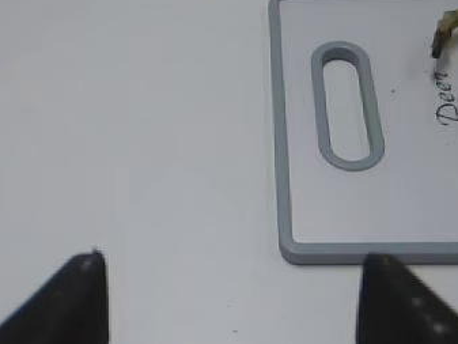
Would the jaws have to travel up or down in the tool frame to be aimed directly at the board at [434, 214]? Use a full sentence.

In the end effector's frame, the vertical direction toward the board at [434, 214] is down.

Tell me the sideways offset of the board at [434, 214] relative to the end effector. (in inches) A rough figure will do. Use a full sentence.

Measured left/right from the fingertips, the board at [434, 214] sits 5 inches to the right.

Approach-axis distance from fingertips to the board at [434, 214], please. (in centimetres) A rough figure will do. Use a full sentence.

The axial distance from the jaws to the board at [434, 214] is 24 centimetres.

